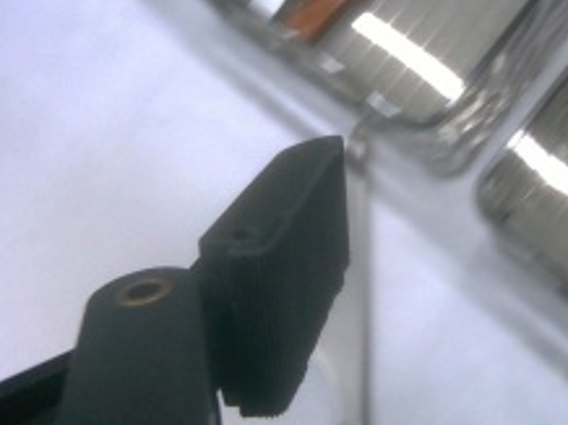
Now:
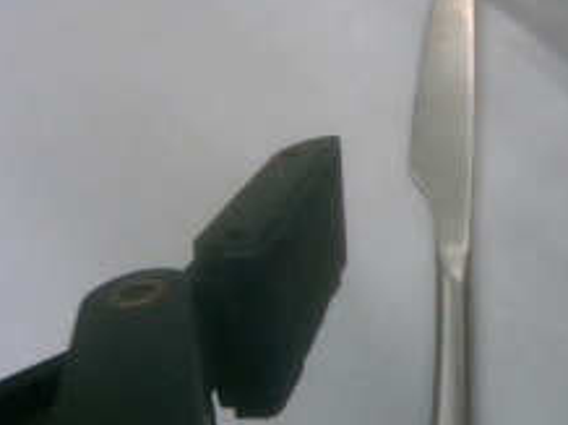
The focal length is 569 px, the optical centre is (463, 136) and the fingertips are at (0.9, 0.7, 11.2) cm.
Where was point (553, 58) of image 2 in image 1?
[431, 248]
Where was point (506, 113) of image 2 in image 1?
[394, 298]
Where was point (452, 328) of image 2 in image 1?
out of view
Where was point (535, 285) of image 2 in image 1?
out of view
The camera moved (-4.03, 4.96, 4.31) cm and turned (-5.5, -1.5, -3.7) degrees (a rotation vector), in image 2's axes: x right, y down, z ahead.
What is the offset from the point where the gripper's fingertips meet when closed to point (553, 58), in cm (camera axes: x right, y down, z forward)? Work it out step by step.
Same point in image 1: (431, 248)
Lens distortion: small
Without the rotation = (431, 248) rotated by (5.5, 1.5, 3.7) degrees = (441, 190)
Parallax in y = 190 − 58 = 132 px
Pixels from centre = 190 − 136 = 54 px
Depth = (focal length × move down − pixels from centre × move ahead) ÷ parallax = (569 × 4.96 − 54 × 4.31) ÷ 132 = (2822.24 − 232.74) ÷ 132 = 2589.5 ÷ 132 = 19.6 cm
Right of the camera = (x − centre x) × depth ÷ focal length = (553 − 463) × 19.6 ÷ 569 = 3.1 cm
Down from the camera = (y − centre y) × depth ÷ focal length = (58 − 136) × 19.6 ÷ 569 = -2.7 cm
Offset = (right, down, depth) − fingertips = (3.1, -2.7, 19.6) − (0.9, 0.7, 11.2) = (2.2, -3.4, 8.4) cm
Between the fingers? no
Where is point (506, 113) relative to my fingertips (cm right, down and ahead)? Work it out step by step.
Same point in image 1: (394, 298)
Lens distortion: small
Without the rotation = (394, 298) rotated by (5.5, 1.5, 3.7) degrees = (402, 236)
Parallax in y = 236 − 113 = 123 px
Pixels from centre = 236 − 136 = 100 px
Depth = (focal length × move down − pixels from centre × move ahead) ÷ parallax = (569 × 4.96 − 100 × 4.31) ÷ 123 = (2822.24 − 431) ÷ 123 = 2391.24 ÷ 123 = 19.4 cm
Right of the camera = (x − centre x) × depth ÷ focal length = (506 − 463) × 19.4 ÷ 569 = 1.5 cm
Down from the camera = (y − centre y) × depth ÷ focal length = (113 − 136) × 19.4 ÷ 569 = -0.8 cm
Offset = (right, down, depth) − fingertips = (1.5, -0.8, 19.4) − (0.9, 0.7, 11.2) = (0.6, -1.5, 8.2) cm
Between the fingers? no
